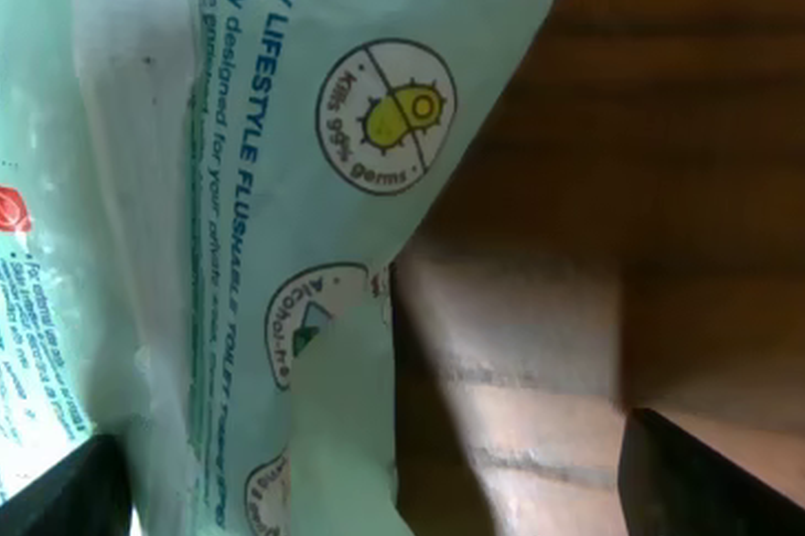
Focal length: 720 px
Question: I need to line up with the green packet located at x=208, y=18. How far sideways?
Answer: Left: 1.4 cm

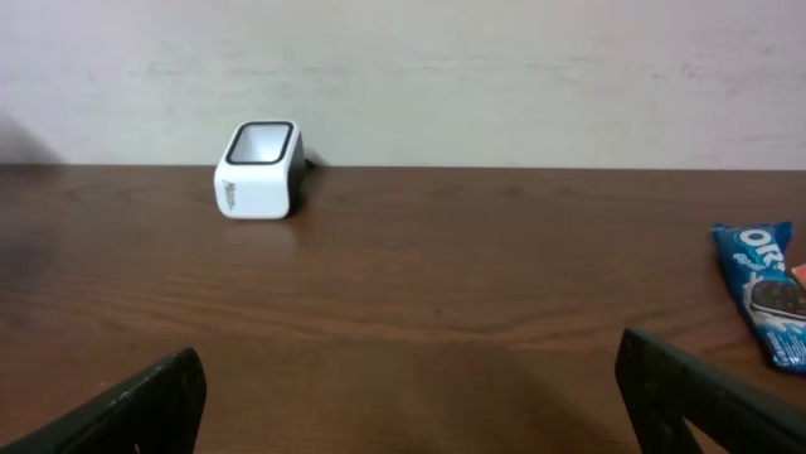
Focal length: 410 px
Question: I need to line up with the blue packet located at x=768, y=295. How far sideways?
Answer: Right: 28.6 cm

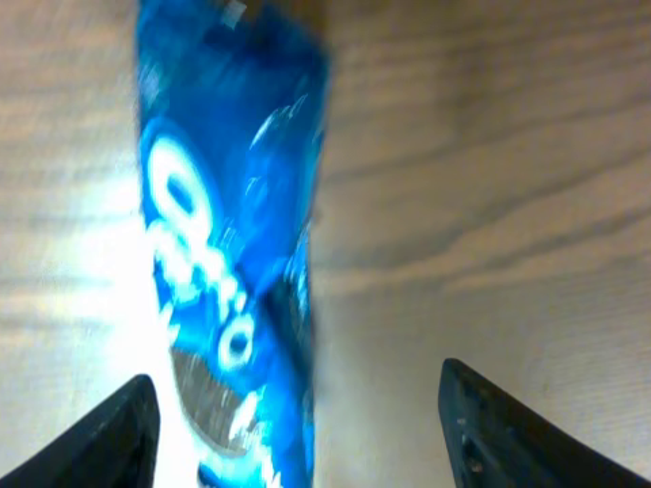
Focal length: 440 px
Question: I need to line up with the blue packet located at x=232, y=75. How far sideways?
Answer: Left: 1.3 cm

